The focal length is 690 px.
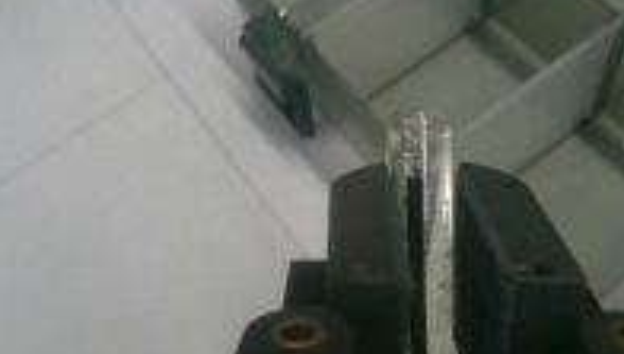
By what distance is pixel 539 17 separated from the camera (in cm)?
19.9

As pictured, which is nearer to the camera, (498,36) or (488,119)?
(488,119)

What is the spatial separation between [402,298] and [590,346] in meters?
0.020

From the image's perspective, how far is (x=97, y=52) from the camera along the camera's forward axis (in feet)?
0.799

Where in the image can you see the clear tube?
(418, 240)

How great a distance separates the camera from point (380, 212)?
0.091 meters

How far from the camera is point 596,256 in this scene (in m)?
0.177

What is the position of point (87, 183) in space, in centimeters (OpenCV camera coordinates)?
(-6.8, 0.2, 21.8)

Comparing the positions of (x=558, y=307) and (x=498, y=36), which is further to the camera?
(x=498, y=36)

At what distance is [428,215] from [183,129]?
0.471 ft

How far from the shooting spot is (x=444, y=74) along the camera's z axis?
213 millimetres

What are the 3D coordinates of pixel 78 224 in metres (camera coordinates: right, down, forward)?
(-0.069, 0.014, 0.212)

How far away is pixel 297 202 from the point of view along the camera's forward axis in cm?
20.2

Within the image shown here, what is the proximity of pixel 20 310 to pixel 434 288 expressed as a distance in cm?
15.1

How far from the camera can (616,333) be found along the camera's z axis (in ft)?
0.224

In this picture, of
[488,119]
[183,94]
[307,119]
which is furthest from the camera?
[183,94]

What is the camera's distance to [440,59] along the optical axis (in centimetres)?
21.6

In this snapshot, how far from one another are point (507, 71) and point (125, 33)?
0.131 meters
